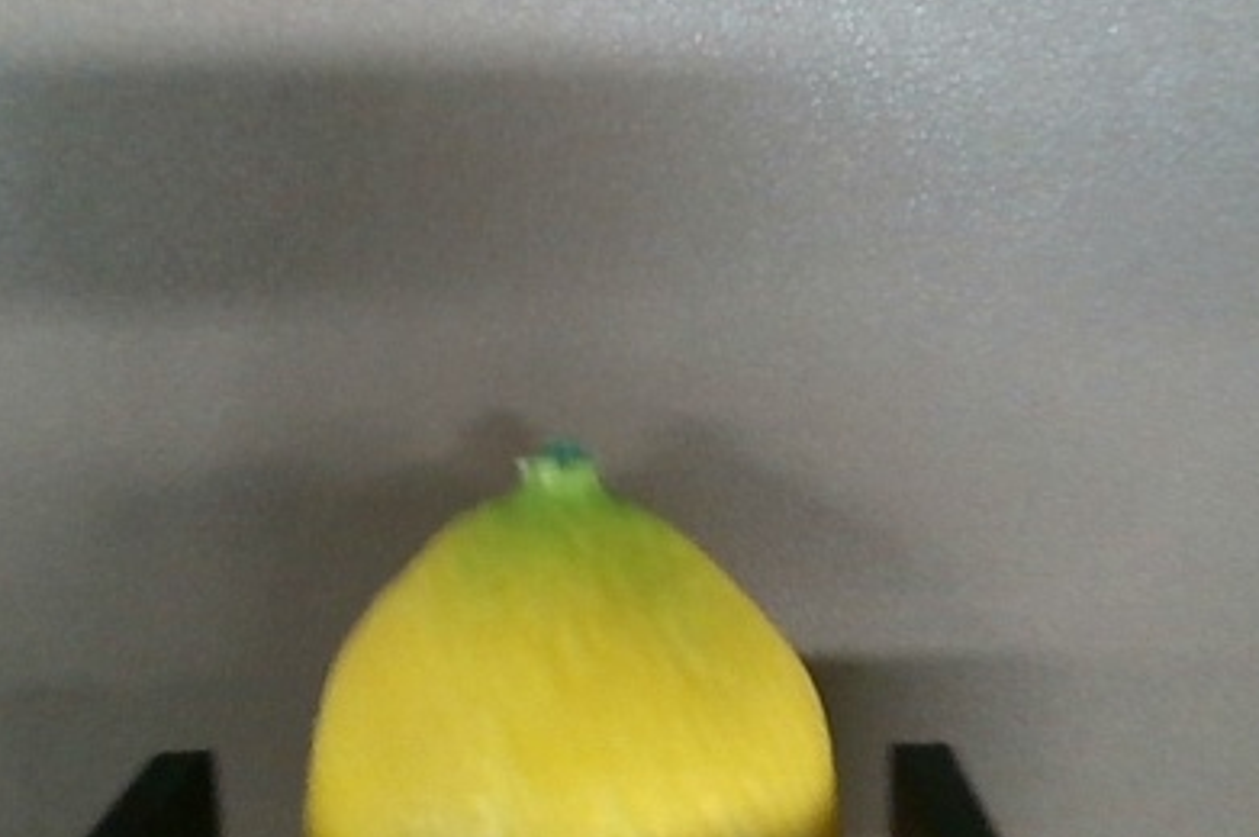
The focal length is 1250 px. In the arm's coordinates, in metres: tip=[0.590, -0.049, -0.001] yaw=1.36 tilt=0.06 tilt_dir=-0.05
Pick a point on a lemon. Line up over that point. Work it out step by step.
Lemon: at (571, 812)
Where the gripper would land: (557, 774)
Gap right in the image ≈ 0.004 m
Gap up in the image ≈ 0.023 m (measured parallel to the ground, though from here the point appears below the landing spot)
Image right, in the arm's axes = (cos(yaw), sin(yaw)) = (cos(1.36), sin(1.36)) = (0.209, 0.978)
Image up, in the arm's axes = (-sin(yaw), cos(yaw)) = (-0.978, 0.209)
Move = gap right * image right + gap up * image up = 0.004 * (0.209, 0.978) + 0.023 * (-0.978, 0.209) = (-0.022, 0.009) m
Goal = tip + move = (0.590, -0.049) + (-0.022, 0.009) = (0.568, -0.040) m
Length of the move = sqrt((-0.022)^2 + 0.009^2) = 0.024 m
Lined up before the move (within 0.02 m)? 0.024 >= 0.02, so no
